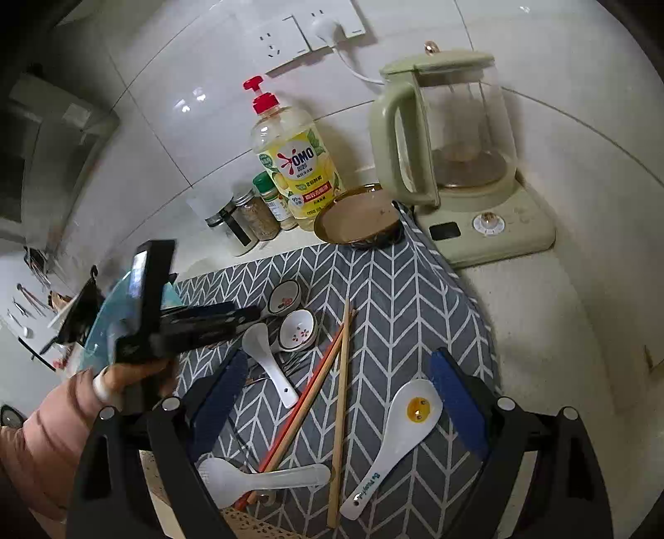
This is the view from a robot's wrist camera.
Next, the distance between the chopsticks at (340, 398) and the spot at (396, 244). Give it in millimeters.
199 millimeters

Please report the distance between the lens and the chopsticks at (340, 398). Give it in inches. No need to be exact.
8 inches

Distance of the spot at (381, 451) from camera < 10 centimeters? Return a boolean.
False

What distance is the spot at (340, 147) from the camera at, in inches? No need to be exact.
15 inches

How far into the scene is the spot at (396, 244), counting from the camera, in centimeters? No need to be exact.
32 centimeters

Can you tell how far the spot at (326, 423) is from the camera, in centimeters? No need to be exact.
21 centimeters

